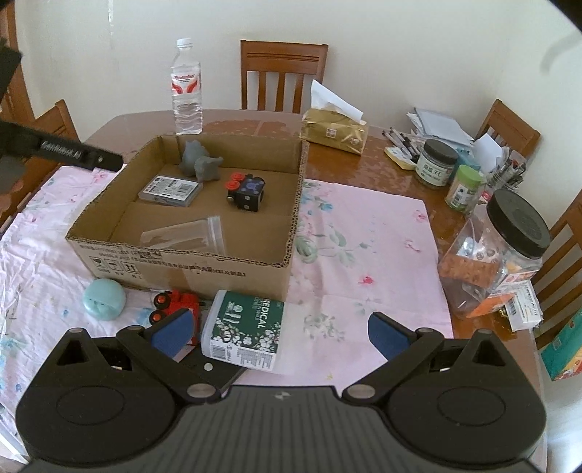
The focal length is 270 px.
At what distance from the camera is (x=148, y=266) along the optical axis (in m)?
0.245

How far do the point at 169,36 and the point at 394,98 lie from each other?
3.792ft

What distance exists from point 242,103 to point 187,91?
2.585 feet

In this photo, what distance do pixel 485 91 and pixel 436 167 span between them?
1.153 meters

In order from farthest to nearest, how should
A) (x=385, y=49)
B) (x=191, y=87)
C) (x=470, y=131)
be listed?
(x=470, y=131), (x=385, y=49), (x=191, y=87)

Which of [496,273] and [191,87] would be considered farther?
[191,87]

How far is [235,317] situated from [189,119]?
1.524 feet

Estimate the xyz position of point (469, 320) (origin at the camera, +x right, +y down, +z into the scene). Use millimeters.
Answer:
(242, 91, 281)

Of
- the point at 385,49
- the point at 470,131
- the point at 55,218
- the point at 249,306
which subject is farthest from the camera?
the point at 470,131

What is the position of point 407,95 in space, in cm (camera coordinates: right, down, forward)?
(62.0, -76.4, 108.1)

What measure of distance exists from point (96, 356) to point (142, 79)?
5.175ft

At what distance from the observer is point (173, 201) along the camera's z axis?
1.173ft

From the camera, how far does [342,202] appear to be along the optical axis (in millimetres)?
404

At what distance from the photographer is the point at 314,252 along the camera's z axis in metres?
0.337

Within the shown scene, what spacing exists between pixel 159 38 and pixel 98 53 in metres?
0.426

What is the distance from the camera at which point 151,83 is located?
1.129m

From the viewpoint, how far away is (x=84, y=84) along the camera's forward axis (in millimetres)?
1081

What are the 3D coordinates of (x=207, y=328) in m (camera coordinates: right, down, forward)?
(-0.062, 0.064, 0.211)

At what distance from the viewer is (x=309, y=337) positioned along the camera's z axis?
0.266m

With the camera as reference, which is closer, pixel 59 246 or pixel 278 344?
pixel 278 344

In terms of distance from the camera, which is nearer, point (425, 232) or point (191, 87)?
point (425, 232)

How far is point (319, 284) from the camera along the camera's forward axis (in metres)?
0.307

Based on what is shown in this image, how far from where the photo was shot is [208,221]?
0.886 ft
